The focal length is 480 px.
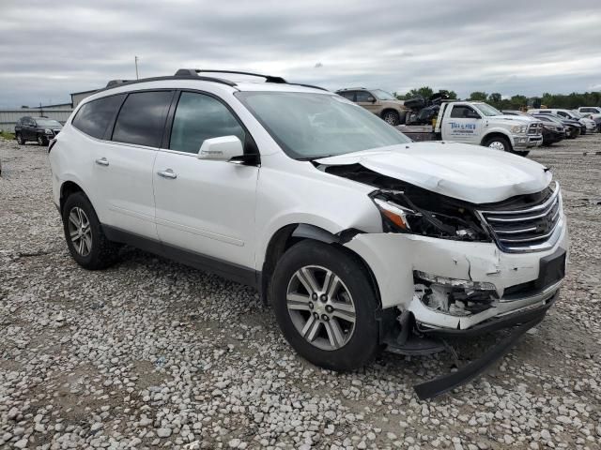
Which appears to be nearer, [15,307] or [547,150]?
[15,307]

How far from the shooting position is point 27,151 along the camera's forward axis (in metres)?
23.1

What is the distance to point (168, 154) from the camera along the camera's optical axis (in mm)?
3883

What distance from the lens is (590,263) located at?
5.07m

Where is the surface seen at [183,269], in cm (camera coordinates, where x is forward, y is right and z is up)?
(496, -121, -46)

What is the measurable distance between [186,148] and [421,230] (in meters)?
2.06

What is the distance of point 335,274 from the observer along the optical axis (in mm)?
2818

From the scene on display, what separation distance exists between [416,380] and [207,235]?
5.89 ft

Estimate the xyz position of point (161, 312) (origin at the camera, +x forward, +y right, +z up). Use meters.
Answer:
(4.00, -1.16, -0.74)

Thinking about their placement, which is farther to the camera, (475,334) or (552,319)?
(552,319)

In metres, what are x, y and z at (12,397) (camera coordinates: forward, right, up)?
(2.85, -1.72, -1.03)

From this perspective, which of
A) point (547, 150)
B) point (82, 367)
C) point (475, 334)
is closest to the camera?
point (475, 334)

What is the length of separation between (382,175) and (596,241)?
4425 mm

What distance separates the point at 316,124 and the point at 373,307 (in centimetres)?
162

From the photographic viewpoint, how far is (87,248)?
4.89m

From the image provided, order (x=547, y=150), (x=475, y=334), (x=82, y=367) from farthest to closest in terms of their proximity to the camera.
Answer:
(x=547, y=150) → (x=82, y=367) → (x=475, y=334)

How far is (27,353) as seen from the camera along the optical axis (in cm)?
338

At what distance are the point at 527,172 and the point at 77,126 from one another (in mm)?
4344

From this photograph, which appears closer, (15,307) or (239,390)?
(239,390)

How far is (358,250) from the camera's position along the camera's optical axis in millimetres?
2727

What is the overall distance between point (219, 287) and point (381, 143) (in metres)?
1.99

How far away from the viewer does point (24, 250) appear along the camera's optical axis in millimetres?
5766

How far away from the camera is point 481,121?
16.0 metres
